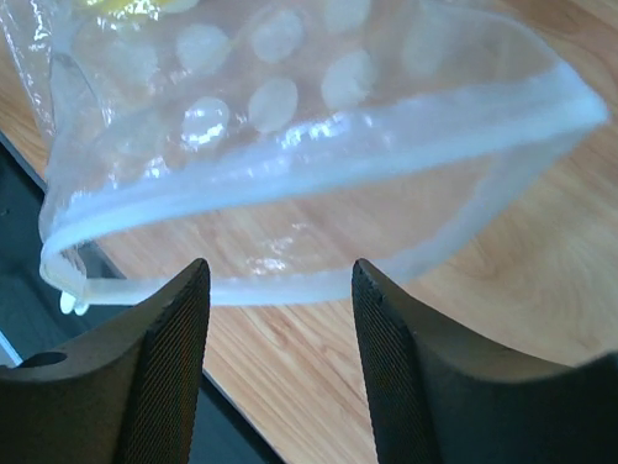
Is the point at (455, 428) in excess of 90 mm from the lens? no
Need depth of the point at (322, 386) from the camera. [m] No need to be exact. around 0.27 m
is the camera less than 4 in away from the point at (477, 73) no
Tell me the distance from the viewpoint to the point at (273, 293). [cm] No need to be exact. around 27 cm
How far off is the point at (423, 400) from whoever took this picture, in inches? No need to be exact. around 3 in
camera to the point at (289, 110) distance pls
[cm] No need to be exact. around 23 cm
